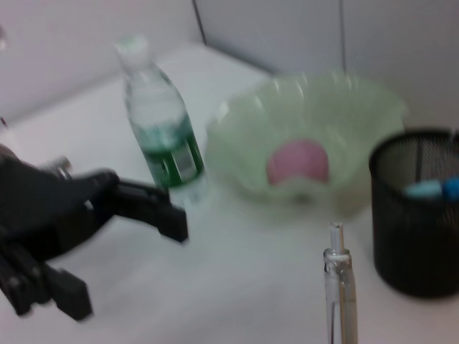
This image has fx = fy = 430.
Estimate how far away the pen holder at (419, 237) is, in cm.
33.3
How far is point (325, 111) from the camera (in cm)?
53.8
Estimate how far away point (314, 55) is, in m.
0.589
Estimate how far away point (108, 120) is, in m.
0.688
